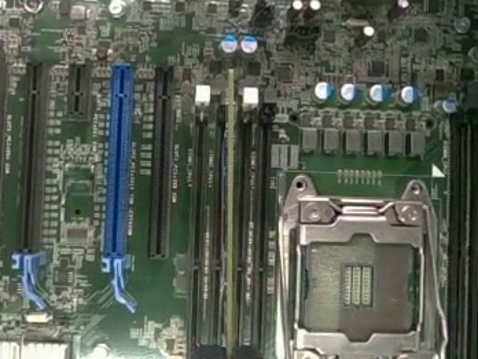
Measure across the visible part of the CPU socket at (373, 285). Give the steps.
True span: about 7.7 cm
Opposite edges: (279, 283), (438, 287)
Apparent span = sqrt((438 - 279)^2 + (287 - 283)^2) = 159 px
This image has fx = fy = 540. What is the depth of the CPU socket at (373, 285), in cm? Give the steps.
Distance = focal length * true span / apparent span = 540 * 7.7 / 159 = 26.2 cm
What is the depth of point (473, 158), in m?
0.262
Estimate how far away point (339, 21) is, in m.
0.267
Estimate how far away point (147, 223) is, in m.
0.261
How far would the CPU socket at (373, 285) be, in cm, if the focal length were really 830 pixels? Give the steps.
Distance = focal length * true span / apparent span = 830 * 7.7 / 159 = 40.2 cm
